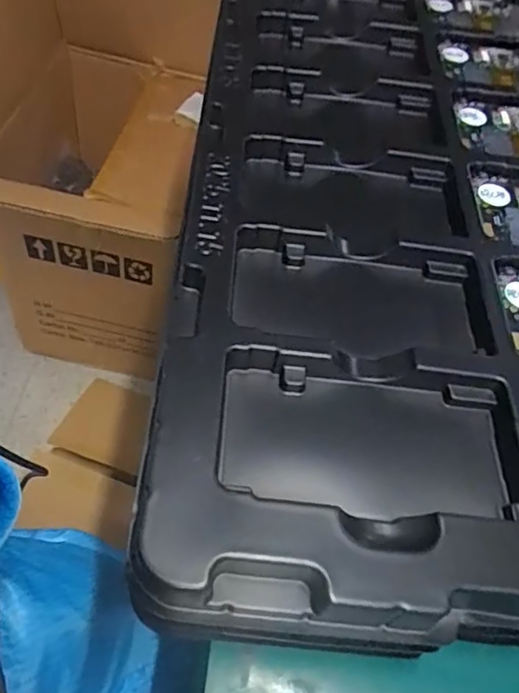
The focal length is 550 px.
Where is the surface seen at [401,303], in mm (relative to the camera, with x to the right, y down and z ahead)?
(83, -24, 334)

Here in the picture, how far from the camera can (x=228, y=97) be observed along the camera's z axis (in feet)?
1.362

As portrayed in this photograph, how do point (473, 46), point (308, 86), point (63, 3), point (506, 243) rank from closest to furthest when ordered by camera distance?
point (506, 243)
point (308, 86)
point (473, 46)
point (63, 3)

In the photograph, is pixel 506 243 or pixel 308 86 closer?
pixel 506 243

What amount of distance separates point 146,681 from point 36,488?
0.418m

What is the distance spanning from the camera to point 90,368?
3.696ft

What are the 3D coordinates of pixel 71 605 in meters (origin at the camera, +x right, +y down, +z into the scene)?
(-0.119, 0.164, 0.326)

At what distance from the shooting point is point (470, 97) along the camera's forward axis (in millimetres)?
430

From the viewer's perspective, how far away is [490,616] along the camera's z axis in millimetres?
211

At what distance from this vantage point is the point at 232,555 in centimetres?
19.5

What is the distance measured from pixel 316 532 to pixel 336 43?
0.426m

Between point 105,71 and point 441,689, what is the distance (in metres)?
1.190

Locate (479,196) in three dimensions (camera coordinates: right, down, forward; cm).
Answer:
(13.9, -9.3, 36.8)

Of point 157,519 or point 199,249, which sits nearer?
point 157,519

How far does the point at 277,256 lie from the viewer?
1.067 ft

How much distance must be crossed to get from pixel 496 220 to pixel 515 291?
0.060m

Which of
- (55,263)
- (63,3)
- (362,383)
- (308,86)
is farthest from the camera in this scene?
(63,3)

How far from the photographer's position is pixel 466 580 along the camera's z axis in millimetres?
202

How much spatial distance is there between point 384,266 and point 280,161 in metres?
0.108

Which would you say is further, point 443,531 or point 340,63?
point 340,63

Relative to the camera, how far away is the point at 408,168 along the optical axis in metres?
0.374

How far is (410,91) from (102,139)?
1.024 m

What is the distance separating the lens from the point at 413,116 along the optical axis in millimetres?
429
